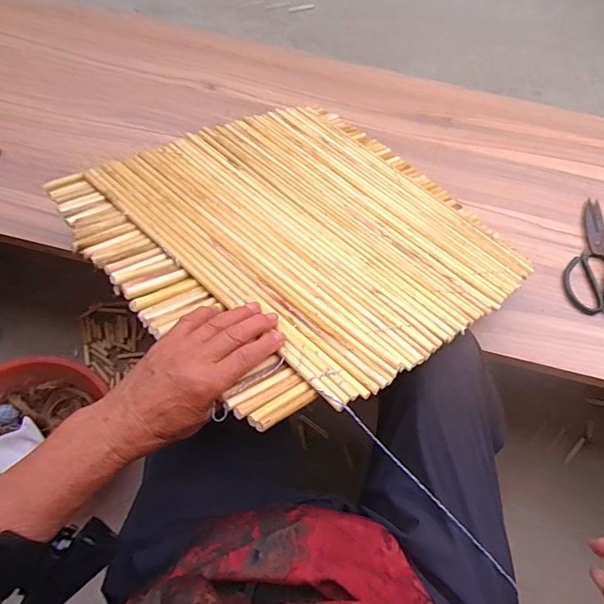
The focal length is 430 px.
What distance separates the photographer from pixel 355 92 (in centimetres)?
76.6

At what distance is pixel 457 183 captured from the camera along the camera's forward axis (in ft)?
2.14

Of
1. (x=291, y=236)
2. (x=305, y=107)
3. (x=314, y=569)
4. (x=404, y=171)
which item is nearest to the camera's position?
(x=314, y=569)

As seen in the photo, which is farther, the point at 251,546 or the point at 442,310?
the point at 442,310

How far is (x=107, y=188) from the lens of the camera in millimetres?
533

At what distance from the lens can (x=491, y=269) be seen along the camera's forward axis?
506 millimetres

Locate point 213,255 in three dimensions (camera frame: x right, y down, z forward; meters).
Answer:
(-0.087, -0.047, 0.461)

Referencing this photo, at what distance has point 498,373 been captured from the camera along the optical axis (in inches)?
30.77

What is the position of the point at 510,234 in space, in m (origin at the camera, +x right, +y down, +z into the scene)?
(0.315, -0.101, 0.615)

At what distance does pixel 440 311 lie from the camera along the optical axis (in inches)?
17.26

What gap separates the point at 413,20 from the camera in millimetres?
1174

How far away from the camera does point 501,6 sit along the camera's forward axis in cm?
119.2

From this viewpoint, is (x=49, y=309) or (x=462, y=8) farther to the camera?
(x=462, y=8)

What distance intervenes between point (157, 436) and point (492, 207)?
55.6 centimetres

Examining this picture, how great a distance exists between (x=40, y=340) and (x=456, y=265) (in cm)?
82.5

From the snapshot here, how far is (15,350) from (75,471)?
716 mm

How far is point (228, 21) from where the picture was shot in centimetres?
116.1

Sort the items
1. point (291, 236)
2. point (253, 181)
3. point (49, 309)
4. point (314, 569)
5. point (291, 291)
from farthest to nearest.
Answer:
1. point (49, 309)
2. point (253, 181)
3. point (291, 236)
4. point (291, 291)
5. point (314, 569)

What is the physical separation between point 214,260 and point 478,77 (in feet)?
3.34

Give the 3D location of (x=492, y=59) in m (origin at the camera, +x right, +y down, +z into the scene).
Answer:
(0.521, -0.657, 1.124)

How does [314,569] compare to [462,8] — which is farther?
[462,8]

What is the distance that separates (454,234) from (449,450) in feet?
0.92

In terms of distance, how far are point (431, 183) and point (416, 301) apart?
0.875 ft
